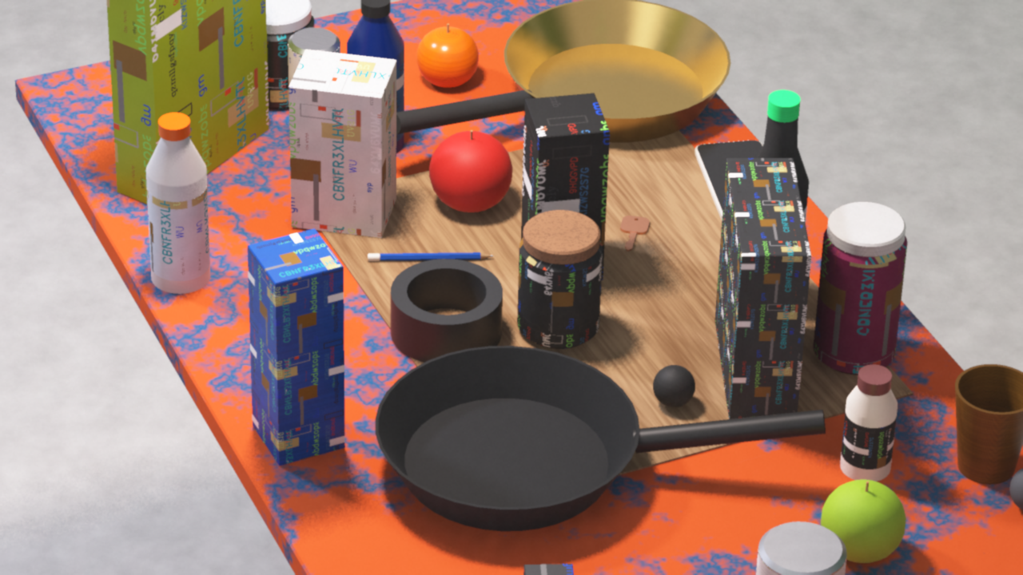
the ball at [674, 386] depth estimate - 10 feet.
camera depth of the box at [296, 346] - 10 feet.
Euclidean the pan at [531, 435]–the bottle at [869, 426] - 1 foot.
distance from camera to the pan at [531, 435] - 10 feet.
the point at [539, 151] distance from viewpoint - 11 feet.
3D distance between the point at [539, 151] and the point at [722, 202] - 1 foot.
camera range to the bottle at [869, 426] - 10 feet.
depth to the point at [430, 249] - 11 feet.
